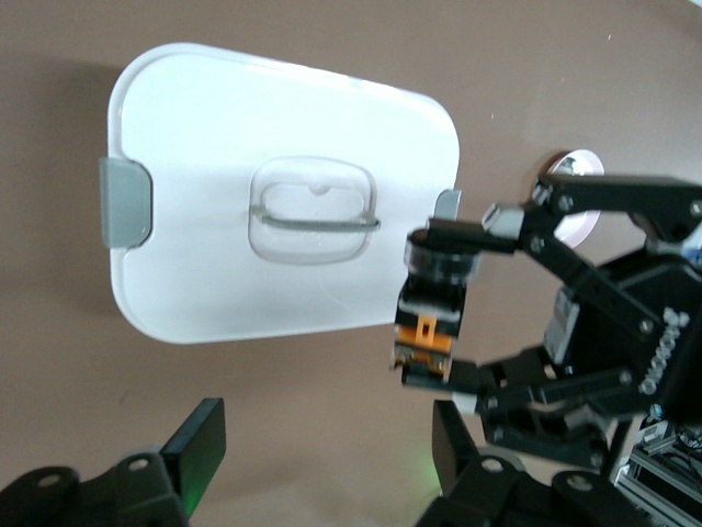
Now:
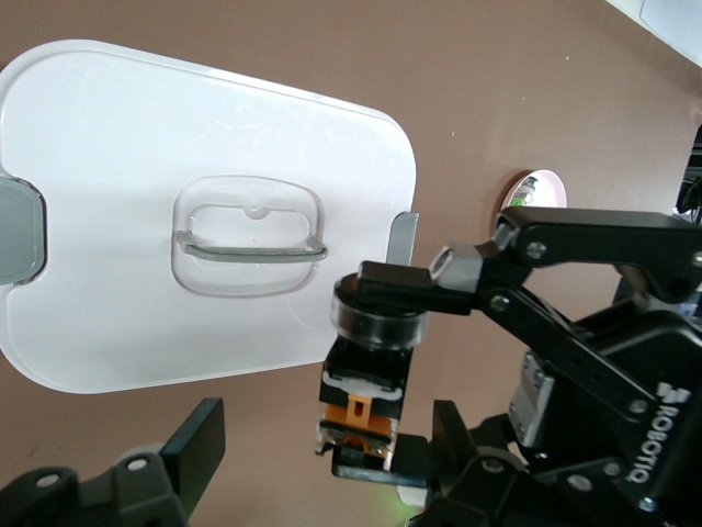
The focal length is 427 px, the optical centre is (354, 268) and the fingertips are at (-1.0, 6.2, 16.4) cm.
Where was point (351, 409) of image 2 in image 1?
[419, 330]
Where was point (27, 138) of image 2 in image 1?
[140, 127]
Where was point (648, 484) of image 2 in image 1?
[656, 394]
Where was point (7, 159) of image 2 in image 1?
[125, 145]
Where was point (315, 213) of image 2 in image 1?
[368, 190]
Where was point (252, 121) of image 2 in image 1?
[315, 107]
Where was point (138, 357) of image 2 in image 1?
[222, 314]
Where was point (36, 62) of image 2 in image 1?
[148, 64]
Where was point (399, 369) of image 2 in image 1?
[458, 298]
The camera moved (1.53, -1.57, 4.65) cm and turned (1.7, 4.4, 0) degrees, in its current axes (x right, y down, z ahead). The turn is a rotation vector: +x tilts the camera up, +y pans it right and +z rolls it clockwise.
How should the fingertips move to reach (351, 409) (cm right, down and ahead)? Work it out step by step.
Same point in image 1: (419, 330)
Lens distortion: small
Without the rotation = (419, 330) rotated by (-1.7, -4.4, 0) degrees = (386, 342)
Parallax in y = 342 - 409 = -67 px
Pixels from centre = 342 - 268 = 74 px
Depth = (focal length * move down - pixels from centre * move ahead) / parallax = (427 * (-1.57) - 74 * 4.65) / (-67) = (-670.39 - 344.1) / (-67) = -1014.49 / (-67) = 15.1 cm
Right of the camera = (x - centre x) * depth / focal length = (351 - 354) * 15.1 / 427 = -0.1 cm
Down from the camera = (y - centre y) * depth / focal length = (409 - 268) * 15.1 / 427 = 5.0 cm
From the fingertips = (right, down, depth) - fingertips = (-0.1, 5.0, 15.1) - (-1.0, 6.2, 16.4) = (0.9, -1.2, -1.3) cm
Between the fingers? maybe
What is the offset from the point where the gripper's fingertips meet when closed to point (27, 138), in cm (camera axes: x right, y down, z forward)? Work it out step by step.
Same point in image 1: (140, 127)
Lens distortion: small
Without the rotation = (140, 127) rotated by (-1.7, -4.4, 0) degrees = (100, 135)
Parallax in x = 100 - 27 = 73 px
Pixels from centre = 100 - 354 = -254 px
Depth = (focal length * move right - pixels from centre * move ahead) / parallax = (427 * 1.53 - (-254) * 4.65) / 73 = (653.31 - (-1181.1)) / 73 = 1834.41 / 73 = 25.1 cm
Right of the camera: about -19.4 cm
Down from the camera: about -7.7 cm
From the fingertips = (right, down, depth) - fingertips = (-19.4, -7.7, 25.1) - (-1.0, 6.2, 16.4) = (-18.4, -13.9, 8.7) cm
Between the fingers? no
